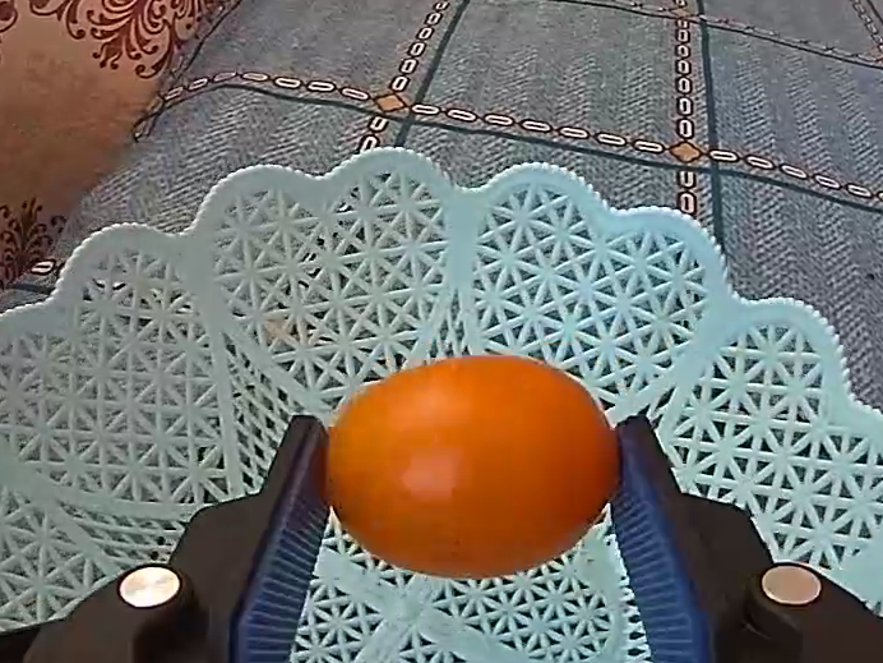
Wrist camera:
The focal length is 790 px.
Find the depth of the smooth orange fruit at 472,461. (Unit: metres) approximately 0.103 m
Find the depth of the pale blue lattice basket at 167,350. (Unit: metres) approximately 0.199 m
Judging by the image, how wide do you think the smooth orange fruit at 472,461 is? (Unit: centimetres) approximately 4.2 cm
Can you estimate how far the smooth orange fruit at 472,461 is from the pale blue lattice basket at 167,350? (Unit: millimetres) approximately 125 mm
